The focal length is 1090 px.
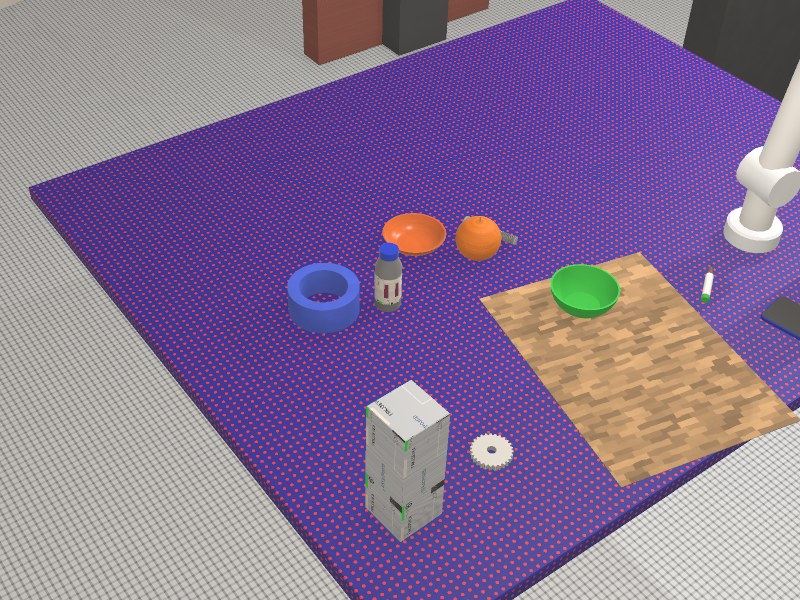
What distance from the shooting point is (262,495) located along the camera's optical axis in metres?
2.404

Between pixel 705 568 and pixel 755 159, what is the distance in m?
0.951

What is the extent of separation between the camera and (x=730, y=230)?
184.7cm

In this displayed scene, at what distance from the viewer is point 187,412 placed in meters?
2.581

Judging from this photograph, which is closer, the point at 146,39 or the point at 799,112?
the point at 799,112

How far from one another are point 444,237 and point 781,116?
1.864 ft

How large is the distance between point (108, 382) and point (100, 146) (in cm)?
103.9

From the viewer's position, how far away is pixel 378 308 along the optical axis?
1.714 m

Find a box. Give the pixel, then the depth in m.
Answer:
(405, 459), 1.279 m

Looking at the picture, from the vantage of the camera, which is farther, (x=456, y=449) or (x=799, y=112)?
(x=799, y=112)

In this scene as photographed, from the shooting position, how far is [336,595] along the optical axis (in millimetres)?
2220

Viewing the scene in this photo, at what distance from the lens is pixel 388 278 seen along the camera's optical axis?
1665 mm

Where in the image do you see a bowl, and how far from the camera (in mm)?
[584,290], 1749 mm

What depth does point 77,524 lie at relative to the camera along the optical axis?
233.3 centimetres

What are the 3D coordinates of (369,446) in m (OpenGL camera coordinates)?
(-0.038, -0.181, -1.337)

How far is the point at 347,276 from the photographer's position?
66.87 inches

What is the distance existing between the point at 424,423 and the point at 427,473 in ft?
0.292

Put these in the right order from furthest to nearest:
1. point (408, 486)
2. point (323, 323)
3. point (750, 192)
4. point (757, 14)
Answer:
1. point (757, 14)
2. point (750, 192)
3. point (323, 323)
4. point (408, 486)

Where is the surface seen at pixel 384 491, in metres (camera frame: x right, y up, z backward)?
(-0.019, -0.240, -1.359)
